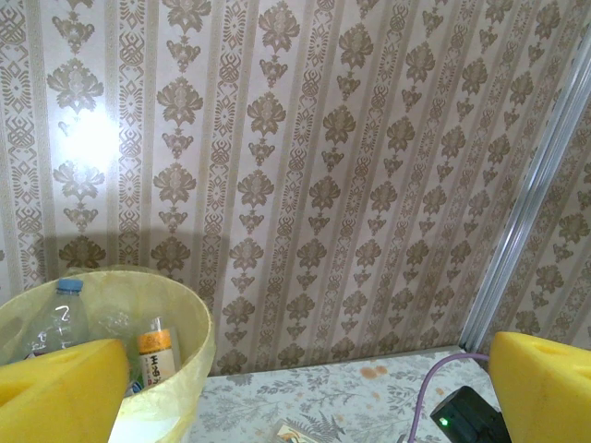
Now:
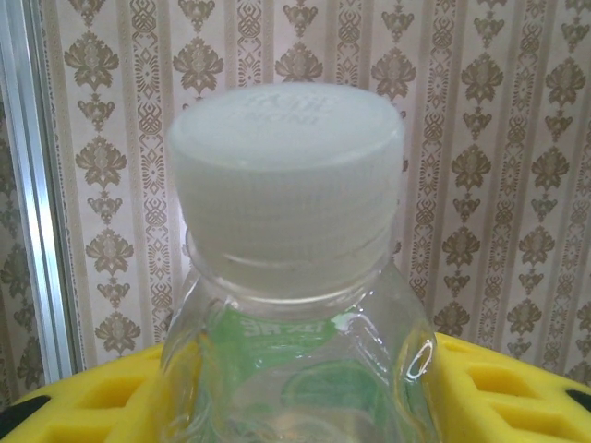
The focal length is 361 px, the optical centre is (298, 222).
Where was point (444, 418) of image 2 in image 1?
on the gripper
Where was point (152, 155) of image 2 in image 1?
[14, 68]
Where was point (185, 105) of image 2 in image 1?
[55, 18]
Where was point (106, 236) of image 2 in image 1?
out of view
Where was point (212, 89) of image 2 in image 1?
[89, 6]
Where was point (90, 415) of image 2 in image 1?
on the gripper
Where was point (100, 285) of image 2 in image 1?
out of view
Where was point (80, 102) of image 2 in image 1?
out of view
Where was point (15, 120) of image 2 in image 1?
out of view
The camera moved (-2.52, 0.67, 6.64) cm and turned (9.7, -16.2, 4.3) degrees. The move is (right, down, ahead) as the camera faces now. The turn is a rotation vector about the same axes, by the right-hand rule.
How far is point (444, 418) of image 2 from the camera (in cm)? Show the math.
Match in image 1: it moves with the camera, so can't triangulate
Estimated depth ≈ 7.0 cm
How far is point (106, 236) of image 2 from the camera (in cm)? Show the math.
Match in image 1: out of view, so can't triangulate
Estimated depth ≈ 53.9 cm
